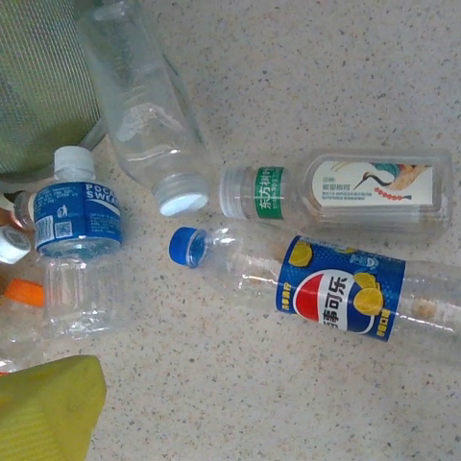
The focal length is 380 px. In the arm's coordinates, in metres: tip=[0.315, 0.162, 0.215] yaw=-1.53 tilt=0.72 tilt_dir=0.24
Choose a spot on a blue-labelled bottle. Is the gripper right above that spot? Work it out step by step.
Blue-labelled bottle: pixel (433, 309)
Going straight down, the gripper lands at: (335, 343)
Gap right in the picture ≈ 0.064 m
Gap up in the picture ≈ 0.020 m
Picture right, in the arm's axes = (cos(yaw), sin(yaw)) = (cos(-1.53), sin(-1.53)) = (0.041, -0.999)
Picture up, in the arm's axes = (-sin(yaw), cos(yaw)) = (0.999, 0.041)
Move = gap right × picture right + gap up × picture up = 0.064 × (0.041, -0.999) + 0.020 × (0.999, 0.041) = (0.023, -0.063) m
Goal = tip + move = (0.315, 0.162) + (0.023, -0.063) = (0.338, 0.099) m
Length of the move = √(0.023² + (-0.063)²) = 0.067 m
Lined up (within 0.02 m)? 0.067 ≥ 0.02, so no
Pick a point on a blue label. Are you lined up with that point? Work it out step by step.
Blue label: pixel (340, 287)
Going straight down, the gripper lands at: (335, 343)
Gap right in the picture ≈ 0.007 m
Gap up in the picture ≈ 0.036 m
Picture right, in the arm's axes = (cos(yaw), sin(yaw)) = (cos(-1.53), sin(-1.53)) = (0.041, -0.999)
Picture up, in the arm's axes = (-sin(yaw), cos(yaw)) = (0.999, 0.041)
Move = gap right × picture right + gap up × picture up = 0.007 × (0.041, -0.999) + 0.036 × (0.999, 0.041) = (0.036, -0.006) m
Goal = tip + move = (0.315, 0.162) + (0.036, -0.006) = (0.351, 0.156) m
Length of the move = √(0.036² + (-0.006)²) = 0.036 m
Lined up (within 0.02 m)? 0.036 ≥ 0.02, so no
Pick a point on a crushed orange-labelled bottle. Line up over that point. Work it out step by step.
Crushed orange-labelled bottle: pixel (26, 292)
Going straight down, the gripper lands at: (335, 343)
Gap right in the picture ≈ -0.256 m
Gap up in the picture ≈ 0.042 m
Picture right, in the arm's axes = (cos(yaw), sin(yaw)) = (cos(-1.53), sin(-1.53)) = (0.041, -0.999)
Picture up, in the arm's axes = (-sin(yaw), cos(yaw)) = (0.999, 0.041)
Move = gap right × picture right + gap up × picture up = -0.256 × (0.041, -0.999) + 0.042 × (0.999, 0.041) = (0.031, 0.257) m
Goal = tip + move = (0.315, 0.162) + (0.031, 0.257) = (0.346, 0.419) m
Length of the move = √(0.031² + 0.257²) = 0.259 m
Already lined up (within 0.02 m)? 0.259 ≥ 0.02, so no
